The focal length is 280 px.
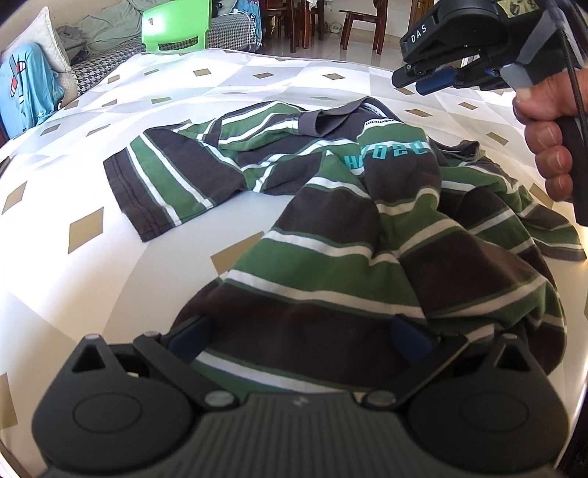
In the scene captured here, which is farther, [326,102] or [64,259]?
[326,102]

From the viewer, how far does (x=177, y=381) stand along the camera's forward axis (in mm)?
66

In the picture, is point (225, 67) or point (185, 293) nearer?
point (185, 293)

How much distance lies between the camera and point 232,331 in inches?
5.31

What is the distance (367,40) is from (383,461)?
3.766 metres

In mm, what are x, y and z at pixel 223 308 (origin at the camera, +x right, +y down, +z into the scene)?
(-39, 28, 135)

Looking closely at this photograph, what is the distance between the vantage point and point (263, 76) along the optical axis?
557mm

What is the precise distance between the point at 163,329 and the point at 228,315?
0.050 m

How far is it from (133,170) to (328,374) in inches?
10.55

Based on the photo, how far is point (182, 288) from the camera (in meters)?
0.166

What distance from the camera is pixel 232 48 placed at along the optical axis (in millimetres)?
1300

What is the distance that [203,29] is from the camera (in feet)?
2.118

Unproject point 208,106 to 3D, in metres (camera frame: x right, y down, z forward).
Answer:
(-0.136, -0.222, 0.354)

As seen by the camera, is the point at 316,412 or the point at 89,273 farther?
the point at 89,273

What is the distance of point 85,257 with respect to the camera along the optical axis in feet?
0.582

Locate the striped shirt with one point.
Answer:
(331, 264)

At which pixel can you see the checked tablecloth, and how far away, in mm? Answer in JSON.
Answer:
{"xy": [110, 279], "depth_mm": 167}

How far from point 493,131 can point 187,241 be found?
22.03 inches

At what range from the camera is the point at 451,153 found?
0.248 meters
